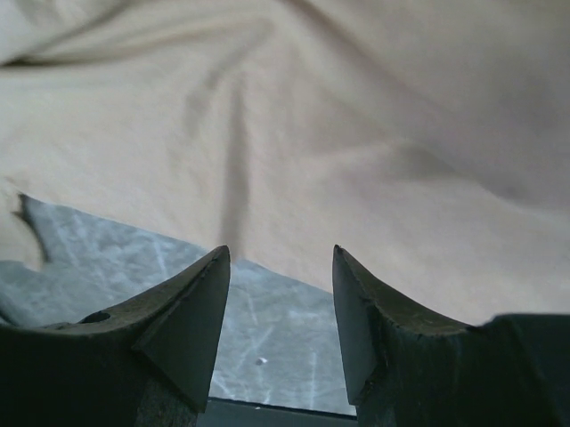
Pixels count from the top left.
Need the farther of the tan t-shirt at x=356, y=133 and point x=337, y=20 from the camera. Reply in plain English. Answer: Of the tan t-shirt at x=356, y=133 and point x=337, y=20, the camera is farther from the tan t-shirt at x=356, y=133.
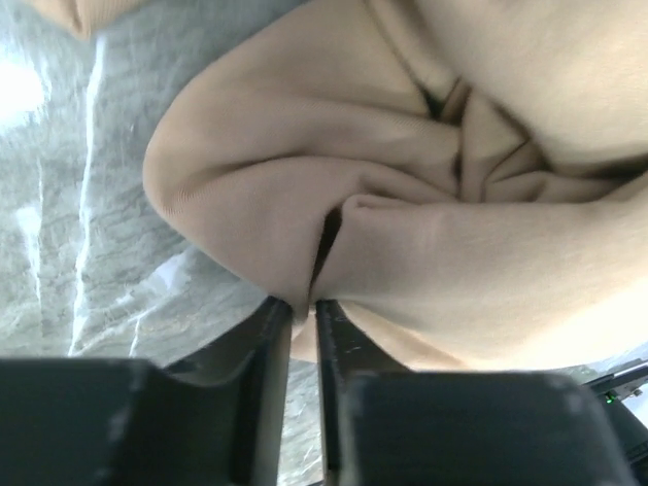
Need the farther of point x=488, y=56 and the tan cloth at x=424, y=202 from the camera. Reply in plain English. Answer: Of point x=488, y=56 and the tan cloth at x=424, y=202, the camera is farther from the tan cloth at x=424, y=202.
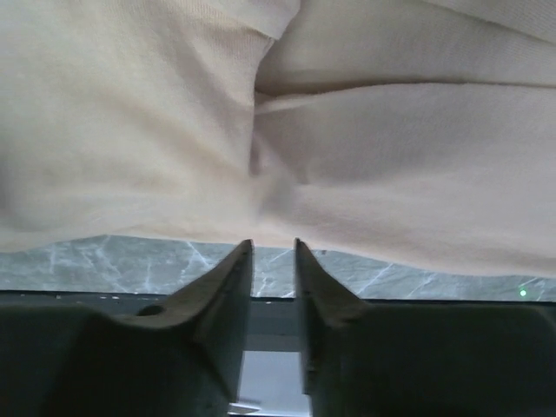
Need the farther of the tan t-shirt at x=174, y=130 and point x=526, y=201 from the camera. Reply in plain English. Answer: Of the tan t-shirt at x=174, y=130 and point x=526, y=201, the camera is farther from point x=526, y=201.
